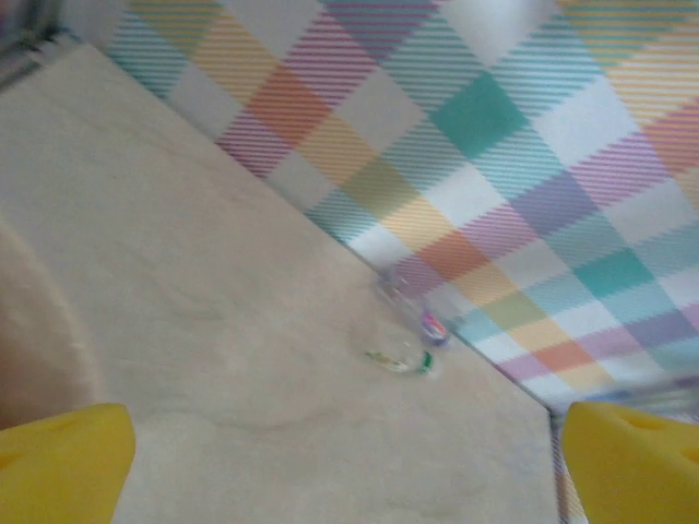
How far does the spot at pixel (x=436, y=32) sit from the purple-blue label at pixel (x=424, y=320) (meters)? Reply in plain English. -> Roughly 0.432 meters.
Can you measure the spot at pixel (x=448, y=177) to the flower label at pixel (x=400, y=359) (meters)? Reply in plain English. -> About 0.304 meters apart.
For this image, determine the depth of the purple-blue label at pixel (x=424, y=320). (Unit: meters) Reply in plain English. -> Roughly 0.719 meters from the viewpoint.
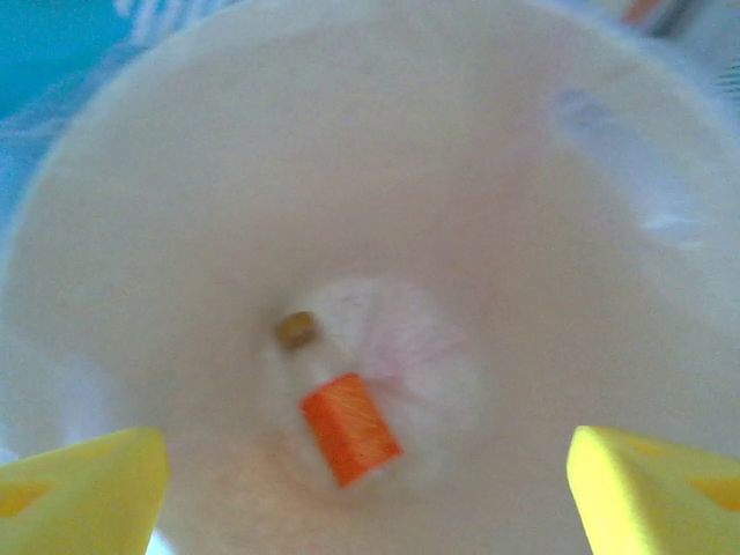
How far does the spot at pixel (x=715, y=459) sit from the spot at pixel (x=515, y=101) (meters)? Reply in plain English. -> Roughly 0.161 meters.
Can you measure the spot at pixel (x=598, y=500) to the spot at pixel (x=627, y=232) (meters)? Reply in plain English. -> About 0.152 meters apart.
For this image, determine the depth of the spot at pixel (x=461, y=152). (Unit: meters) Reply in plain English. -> Roughly 0.225 meters from the viewpoint.
